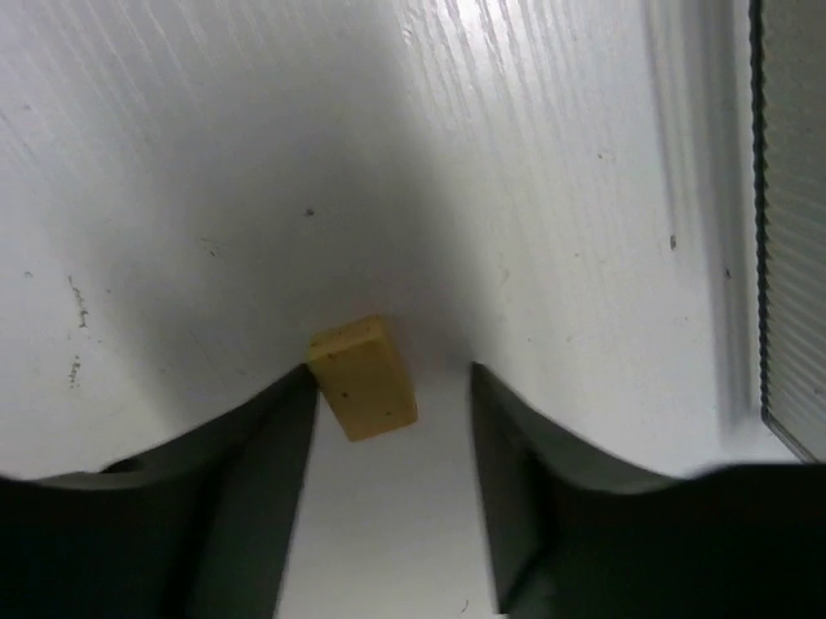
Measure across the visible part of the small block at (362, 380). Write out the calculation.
Physical size: about 3.4 cm
Edge pixels: (341, 327), (382, 432)
Size in pixels = sqrt((382 - 341)^2 + (432 - 327)^2) = 113 px
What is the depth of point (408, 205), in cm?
12.8
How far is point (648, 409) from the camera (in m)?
0.169
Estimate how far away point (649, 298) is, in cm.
14.7
